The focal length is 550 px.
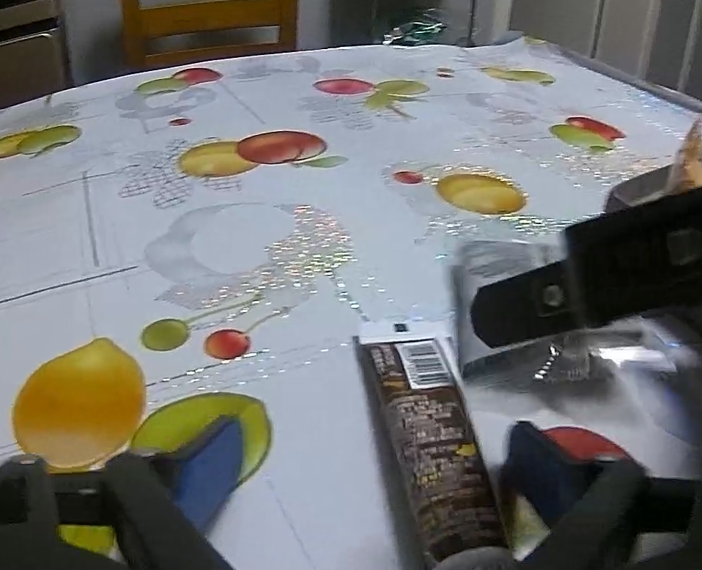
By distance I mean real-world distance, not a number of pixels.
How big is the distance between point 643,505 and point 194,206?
0.27 metres

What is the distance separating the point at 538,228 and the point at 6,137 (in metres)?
0.43

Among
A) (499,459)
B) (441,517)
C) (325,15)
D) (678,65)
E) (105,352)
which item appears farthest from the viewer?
(678,65)

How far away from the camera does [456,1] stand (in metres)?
1.39

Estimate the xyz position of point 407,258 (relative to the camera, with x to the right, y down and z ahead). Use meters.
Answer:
(0.027, -0.013, 0.260)

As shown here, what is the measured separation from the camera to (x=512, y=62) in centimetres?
62.9

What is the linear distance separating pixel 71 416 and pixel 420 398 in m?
0.12

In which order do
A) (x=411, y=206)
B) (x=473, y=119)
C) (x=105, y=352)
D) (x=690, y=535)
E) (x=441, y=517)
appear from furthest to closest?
(x=473, y=119)
(x=411, y=206)
(x=105, y=352)
(x=441, y=517)
(x=690, y=535)

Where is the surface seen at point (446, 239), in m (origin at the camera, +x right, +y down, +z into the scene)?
(0.049, -0.023, 0.275)

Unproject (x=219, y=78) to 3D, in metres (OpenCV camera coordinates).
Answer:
(-0.133, -0.208, 0.510)

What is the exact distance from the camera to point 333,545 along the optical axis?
141mm

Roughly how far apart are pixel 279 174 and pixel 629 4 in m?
2.38

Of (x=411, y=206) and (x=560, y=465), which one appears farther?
(x=411, y=206)

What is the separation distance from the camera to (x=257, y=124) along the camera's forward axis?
0.40m

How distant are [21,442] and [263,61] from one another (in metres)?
0.51

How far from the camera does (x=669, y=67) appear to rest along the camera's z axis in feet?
6.94

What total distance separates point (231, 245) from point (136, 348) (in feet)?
0.26

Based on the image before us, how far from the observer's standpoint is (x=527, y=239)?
279mm

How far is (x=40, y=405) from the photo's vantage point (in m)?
0.17

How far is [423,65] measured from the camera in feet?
1.90

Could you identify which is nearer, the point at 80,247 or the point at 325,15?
the point at 80,247

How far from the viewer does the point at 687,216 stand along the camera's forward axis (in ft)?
0.30

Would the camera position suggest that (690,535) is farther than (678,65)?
No
